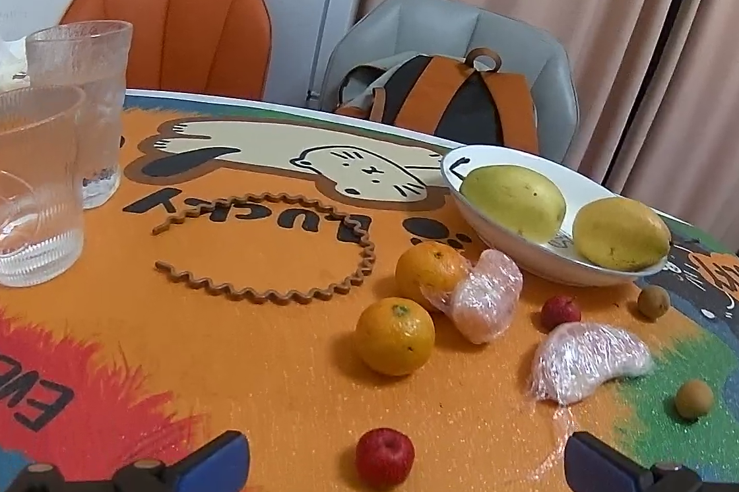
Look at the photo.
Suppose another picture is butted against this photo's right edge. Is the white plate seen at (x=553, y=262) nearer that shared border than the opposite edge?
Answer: Yes
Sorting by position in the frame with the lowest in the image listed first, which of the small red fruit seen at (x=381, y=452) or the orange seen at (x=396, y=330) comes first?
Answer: The small red fruit
